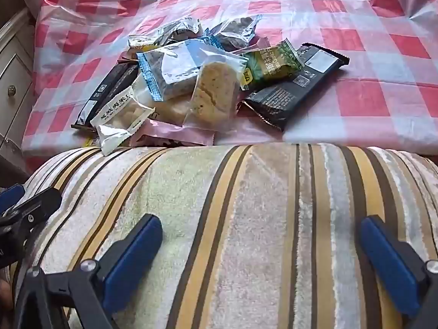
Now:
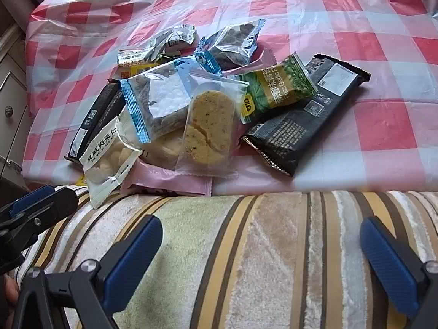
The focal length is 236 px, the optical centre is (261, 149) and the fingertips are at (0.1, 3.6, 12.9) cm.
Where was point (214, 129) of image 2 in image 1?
[219, 91]
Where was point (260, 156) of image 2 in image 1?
[256, 115]
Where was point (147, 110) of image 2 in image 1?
[160, 76]
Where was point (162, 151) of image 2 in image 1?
[171, 111]
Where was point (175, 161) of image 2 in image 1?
[183, 118]
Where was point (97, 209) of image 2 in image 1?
[106, 156]
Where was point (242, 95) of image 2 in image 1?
[242, 67]
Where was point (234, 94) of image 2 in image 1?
[236, 66]
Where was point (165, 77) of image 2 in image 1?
[177, 52]
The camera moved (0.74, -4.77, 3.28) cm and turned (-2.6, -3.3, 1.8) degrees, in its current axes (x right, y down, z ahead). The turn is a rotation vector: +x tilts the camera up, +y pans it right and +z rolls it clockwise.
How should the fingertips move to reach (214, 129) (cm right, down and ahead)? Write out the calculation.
In image 1: (219, 91)
Lens distortion: small
With the camera's turn undone = (219, 91) rotated by (2.6, 3.3, -1.8) degrees = (231, 81)
Disparity in y = 81 - 129 = -48 px
Pixels from centre = 81 - 149 = -68 px
Depth = (focal length * move down - pixels from centre * move ahead) / disparity = (236 * (-4.77) - (-68) * 3.28) / (-48) = (-1125.72 - (-223.04)) / (-48) = -902.68 / (-48) = 18.8 cm
Right of the camera = (x - centre x) * depth / focal length = (214 - 261) * 18.8 / 236 = -3.7 cm
Down from the camera = (y - centre y) * depth / focal length = (129 - 149) * 18.8 / 236 = -1.6 cm
From the fingertips = (right, down, depth) - fingertips = (-3.7, -1.6, 18.8) - (0.1, 3.6, 12.9) = (-3.8, -5.2, 5.9) cm
Is that point where the fingertips would close? no
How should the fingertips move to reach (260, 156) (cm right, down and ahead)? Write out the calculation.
In image 1: (256, 115)
Lens distortion: small
With the camera's turn undone = (256, 115) rotated by (2.6, 3.3, -1.8) degrees = (268, 104)
Disparity in y = 104 - 156 = -52 px
Pixels from centre = 104 - 149 = -45 px
Depth = (focal length * move down - pixels from centre * move ahead) / disparity = (236 * (-4.77) - (-45) * 3.28) / (-52) = (-1125.72 - (-147.6)) / (-52) = -978.12 / (-52) = 18.8 cm
Right of the camera = (x - centre x) * depth / focal length = (260 - 261) * 18.8 / 236 = -0.1 cm
Down from the camera = (y - centre y) * depth / focal length = (156 - 149) * 18.8 / 236 = 0.6 cm
From the fingertips = (right, down, depth) - fingertips = (-0.1, 0.6, 18.8) - (0.1, 3.6, 12.9) = (-0.2, -3.0, 5.9) cm
Is that point where the fingertips would close? no
